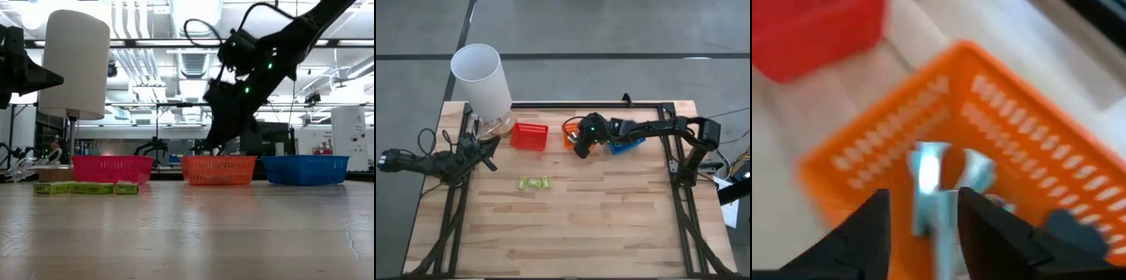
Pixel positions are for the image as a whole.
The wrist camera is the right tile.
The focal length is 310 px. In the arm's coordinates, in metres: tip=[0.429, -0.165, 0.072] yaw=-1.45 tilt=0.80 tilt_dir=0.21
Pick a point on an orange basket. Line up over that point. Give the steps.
Orange basket: pixel (1047, 164)
Going straight down, the gripper lands at: (932, 235)
Gap right in the image ≈ 0.065 m
Gap up in the image ≈ 0.037 m
Image right, in the arm's axes = (cos(yaw), sin(yaw)) = (cos(-1.45), sin(-1.45)) = (0.121, -0.993)
Image up, in the arm's axes = (-sin(yaw), cos(yaw)) = (0.993, 0.121)
Move = gap right · image right + gap up · image up = 0.065 · (0.121, -0.993) + 0.037 · (0.993, 0.121) = (0.045, -0.060) m
New position = tip + move = (0.429, -0.165) + (0.045, -0.060) = (0.474, -0.225) m
Length of the move = √(0.045² + (-0.060)²) = 0.075 m
Already lined up (within 0.02 m)? 0.075 ≥ 0.02, so no
